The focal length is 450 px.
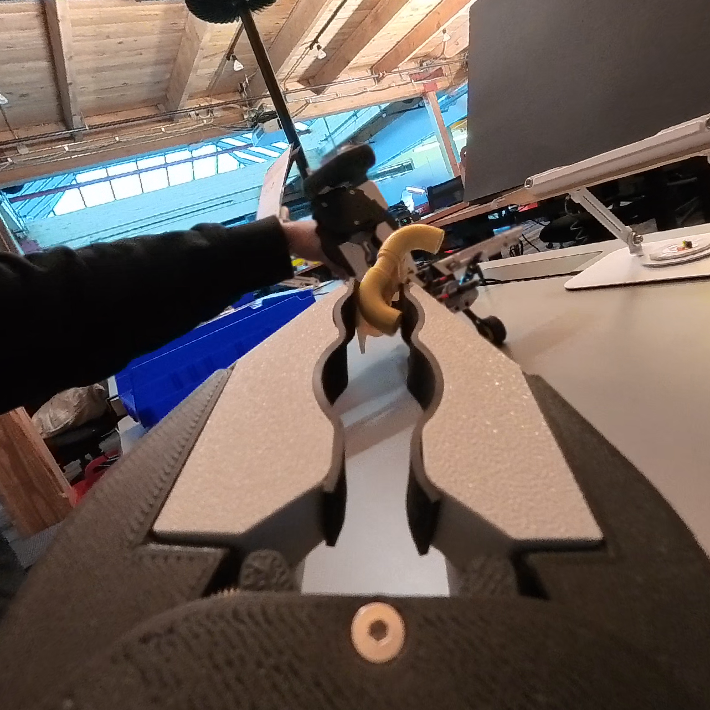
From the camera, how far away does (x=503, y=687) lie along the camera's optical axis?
48 mm

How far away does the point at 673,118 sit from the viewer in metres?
0.367

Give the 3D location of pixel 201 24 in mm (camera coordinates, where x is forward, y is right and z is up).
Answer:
(4157, -1458, 3207)

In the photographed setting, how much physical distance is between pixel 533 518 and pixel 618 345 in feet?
1.140

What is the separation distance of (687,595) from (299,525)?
5.3 centimetres

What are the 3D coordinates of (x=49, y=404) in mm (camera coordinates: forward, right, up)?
(2351, -1516, -224)

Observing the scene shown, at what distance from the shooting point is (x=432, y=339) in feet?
0.346

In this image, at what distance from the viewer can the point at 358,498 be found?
0.989ft

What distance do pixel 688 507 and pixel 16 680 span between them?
23.0cm

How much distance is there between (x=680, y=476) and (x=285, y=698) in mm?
228

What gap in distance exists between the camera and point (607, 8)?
41.2cm

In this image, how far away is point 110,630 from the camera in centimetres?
5.8

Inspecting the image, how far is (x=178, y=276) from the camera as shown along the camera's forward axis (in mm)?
479

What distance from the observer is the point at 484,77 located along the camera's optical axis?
0.578 meters

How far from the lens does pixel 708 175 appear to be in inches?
66.09

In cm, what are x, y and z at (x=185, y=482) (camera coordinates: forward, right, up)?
(7.4, -2.6, -2.0)
